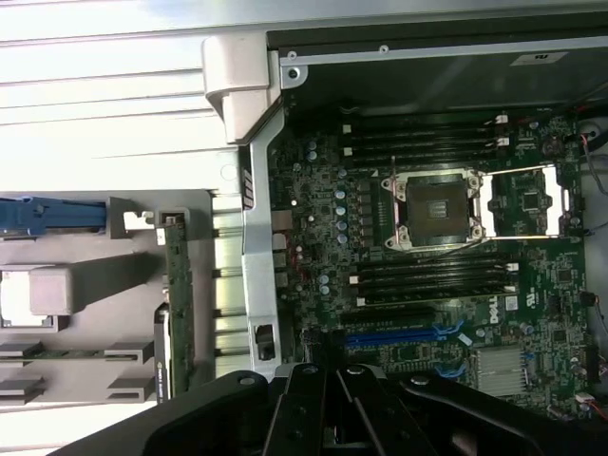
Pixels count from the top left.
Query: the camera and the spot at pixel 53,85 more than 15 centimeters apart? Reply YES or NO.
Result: YES
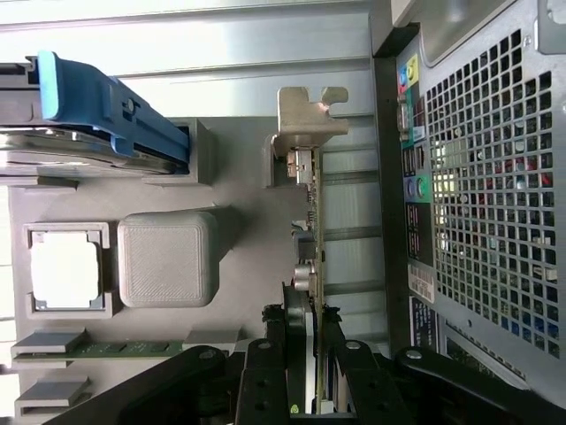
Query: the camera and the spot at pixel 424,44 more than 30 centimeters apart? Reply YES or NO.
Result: NO
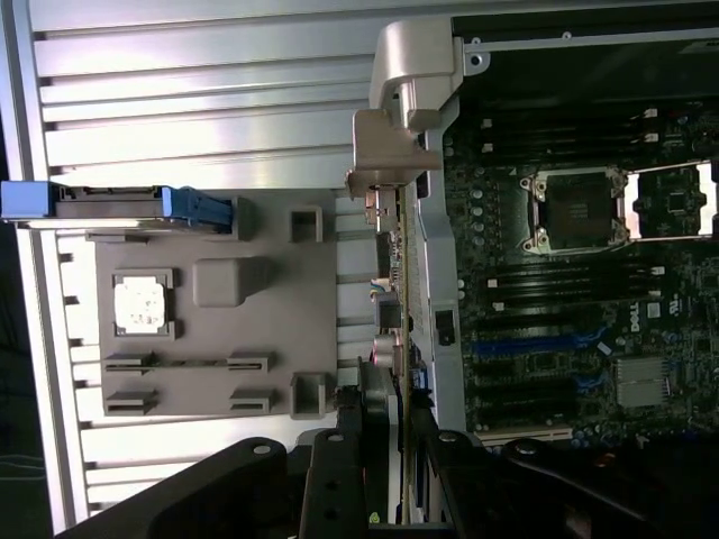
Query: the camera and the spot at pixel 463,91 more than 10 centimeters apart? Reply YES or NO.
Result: YES
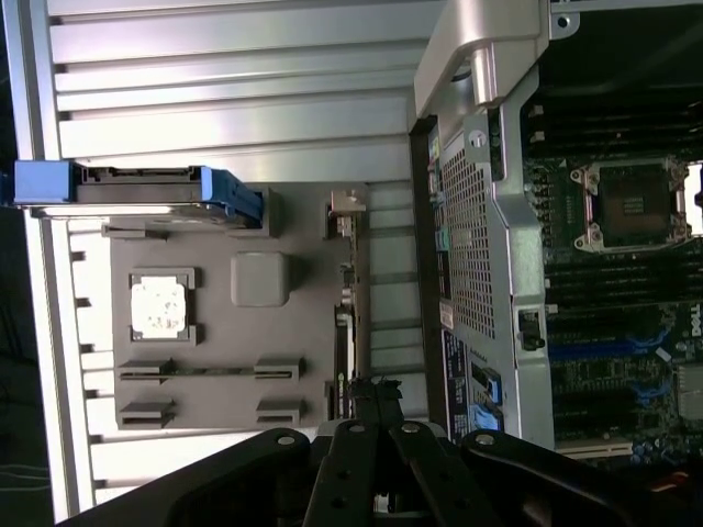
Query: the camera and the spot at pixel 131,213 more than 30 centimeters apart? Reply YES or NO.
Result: NO
